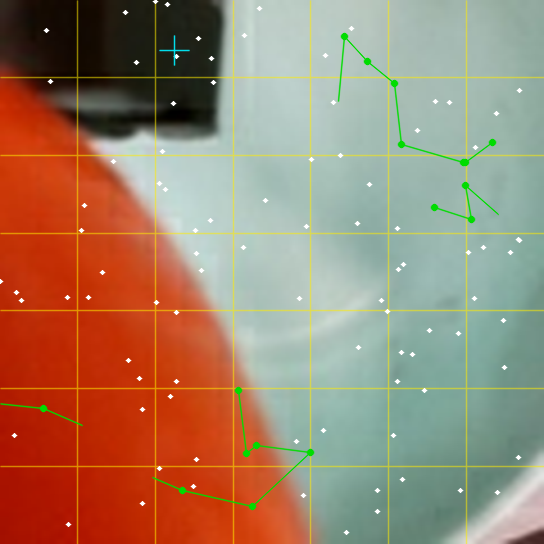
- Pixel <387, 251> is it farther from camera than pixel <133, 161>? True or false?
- False
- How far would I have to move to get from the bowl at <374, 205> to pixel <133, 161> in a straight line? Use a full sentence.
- Measured point to point, the bowl at <374, 205> and pixel <133, 161> are 0.052 meters apart.
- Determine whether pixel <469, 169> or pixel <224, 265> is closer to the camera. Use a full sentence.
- In the comparison between pixel <469, 169> and pixel <224, 265>, the closer to the camera is pixel <469, 169>.
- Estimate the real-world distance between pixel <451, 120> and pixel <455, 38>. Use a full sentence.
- The distance from pixel <451, 120> to pixel <455, 38> is 0.013 meters.
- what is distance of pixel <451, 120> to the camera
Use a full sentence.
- Pixel <451, 120> lies at roughly 0.115 meters from the camera.
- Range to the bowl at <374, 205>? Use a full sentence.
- The bowl at <374, 205> has a depth from the camera of 0.122 meters.
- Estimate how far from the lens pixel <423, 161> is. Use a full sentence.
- Looking through the camera, pixel <423, 161> is about 0.117 meters away.
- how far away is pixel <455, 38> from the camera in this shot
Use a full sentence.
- Pixel <455, 38> has a depth from the camera of 0.114 meters.
